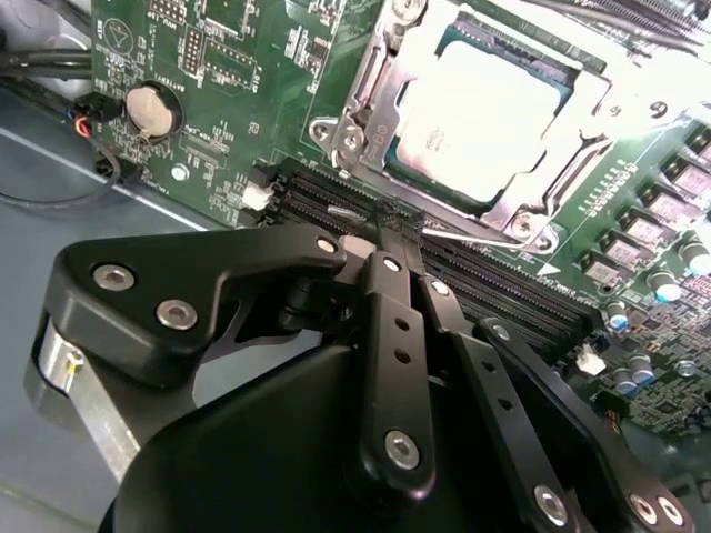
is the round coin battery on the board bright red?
no, it's silvery

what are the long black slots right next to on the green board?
the cpu socket with its metal frame

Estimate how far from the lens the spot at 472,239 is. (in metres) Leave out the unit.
0.173

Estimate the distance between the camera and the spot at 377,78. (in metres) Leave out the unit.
0.143

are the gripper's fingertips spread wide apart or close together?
the fingertips are close together.

